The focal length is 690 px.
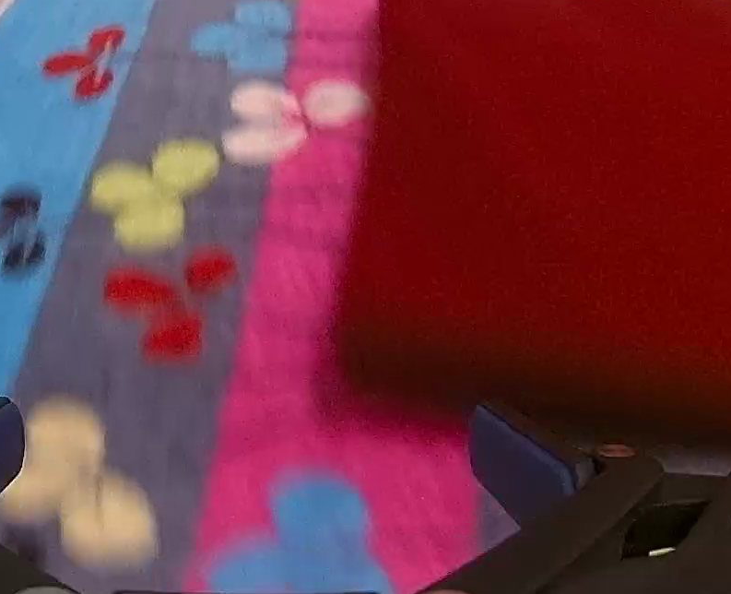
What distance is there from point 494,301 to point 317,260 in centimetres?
9.4

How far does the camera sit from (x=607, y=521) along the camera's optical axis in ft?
0.269

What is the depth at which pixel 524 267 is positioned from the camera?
0.910 ft

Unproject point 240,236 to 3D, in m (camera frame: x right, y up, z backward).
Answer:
(-0.060, 0.029, -0.325)

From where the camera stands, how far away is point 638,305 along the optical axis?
0.903 feet

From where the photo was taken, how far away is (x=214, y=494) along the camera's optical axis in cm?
26.6

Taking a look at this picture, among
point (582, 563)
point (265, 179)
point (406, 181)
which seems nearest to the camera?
point (582, 563)

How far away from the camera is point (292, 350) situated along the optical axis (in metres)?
0.299

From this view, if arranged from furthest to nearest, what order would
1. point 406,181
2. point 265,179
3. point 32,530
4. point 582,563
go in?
point 265,179, point 406,181, point 32,530, point 582,563

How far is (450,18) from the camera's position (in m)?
0.359

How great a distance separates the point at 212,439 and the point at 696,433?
212 millimetres

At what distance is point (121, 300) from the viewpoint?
0.989ft

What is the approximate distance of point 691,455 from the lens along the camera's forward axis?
0.932 feet

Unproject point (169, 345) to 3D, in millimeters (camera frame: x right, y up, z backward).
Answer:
(-86, -22, -294)

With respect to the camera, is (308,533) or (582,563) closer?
(582,563)

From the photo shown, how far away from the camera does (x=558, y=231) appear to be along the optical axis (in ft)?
0.947

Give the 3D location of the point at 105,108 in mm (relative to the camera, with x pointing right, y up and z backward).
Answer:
(-145, 106, -358)

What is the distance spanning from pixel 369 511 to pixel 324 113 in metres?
0.213

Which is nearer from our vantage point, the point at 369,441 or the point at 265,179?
the point at 369,441

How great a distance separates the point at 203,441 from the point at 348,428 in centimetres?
6.1

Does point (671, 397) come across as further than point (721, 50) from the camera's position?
No

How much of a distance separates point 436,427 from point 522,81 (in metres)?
0.177

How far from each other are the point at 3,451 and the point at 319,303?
0.657 ft
